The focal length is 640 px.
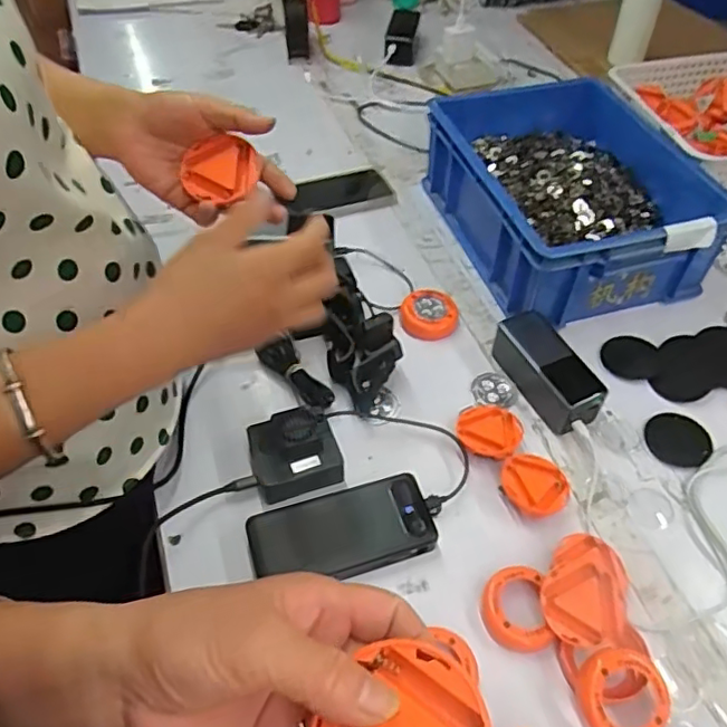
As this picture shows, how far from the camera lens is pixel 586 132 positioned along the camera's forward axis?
0.933m

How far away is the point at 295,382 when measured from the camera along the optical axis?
2.177 ft

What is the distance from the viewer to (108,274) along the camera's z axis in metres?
0.501

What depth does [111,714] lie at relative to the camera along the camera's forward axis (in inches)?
9.92

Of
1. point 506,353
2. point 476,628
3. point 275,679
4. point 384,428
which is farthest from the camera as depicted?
point 506,353

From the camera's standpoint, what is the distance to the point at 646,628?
20.24 inches

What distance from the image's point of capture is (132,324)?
390 millimetres

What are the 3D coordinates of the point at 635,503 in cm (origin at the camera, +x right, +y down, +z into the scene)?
(25.9, 13.3, 59.9)

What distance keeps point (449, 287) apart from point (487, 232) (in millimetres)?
141

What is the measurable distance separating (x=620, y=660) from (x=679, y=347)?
394mm

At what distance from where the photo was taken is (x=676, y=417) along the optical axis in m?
0.665

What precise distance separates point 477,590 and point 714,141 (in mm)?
780

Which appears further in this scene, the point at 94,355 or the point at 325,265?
the point at 325,265

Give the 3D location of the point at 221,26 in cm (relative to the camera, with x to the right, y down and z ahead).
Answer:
(-28.1, -67.1, 130.6)

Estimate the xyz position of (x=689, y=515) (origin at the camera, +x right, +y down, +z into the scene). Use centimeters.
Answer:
(30.7, 14.3, 59.1)

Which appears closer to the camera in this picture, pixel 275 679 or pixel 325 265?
pixel 275 679

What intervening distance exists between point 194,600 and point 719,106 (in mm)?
1055

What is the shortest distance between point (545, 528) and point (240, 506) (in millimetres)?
281

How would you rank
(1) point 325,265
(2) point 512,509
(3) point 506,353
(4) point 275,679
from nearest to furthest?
1. (4) point 275,679
2. (1) point 325,265
3. (2) point 512,509
4. (3) point 506,353

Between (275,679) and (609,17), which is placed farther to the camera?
(609,17)

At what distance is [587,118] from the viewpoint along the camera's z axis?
3.009 feet

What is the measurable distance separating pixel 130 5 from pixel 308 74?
1.530 feet

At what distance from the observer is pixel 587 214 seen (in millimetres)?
779
